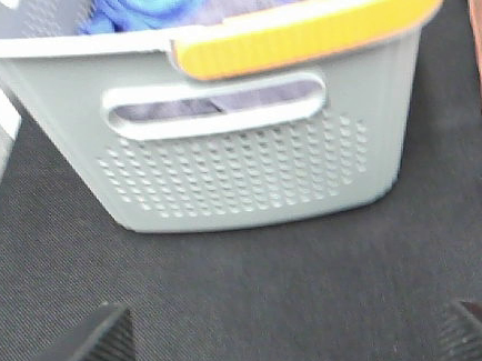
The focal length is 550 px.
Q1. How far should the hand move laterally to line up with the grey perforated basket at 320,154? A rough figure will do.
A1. Centering the tool tip on the grey perforated basket at 320,154 calls for a sideways translation of 3 cm right.

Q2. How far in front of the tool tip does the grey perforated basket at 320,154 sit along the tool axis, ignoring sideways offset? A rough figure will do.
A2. Moving straight along its axis, the tool tip reaches the level of the grey perforated basket at 320,154 after 24 cm.

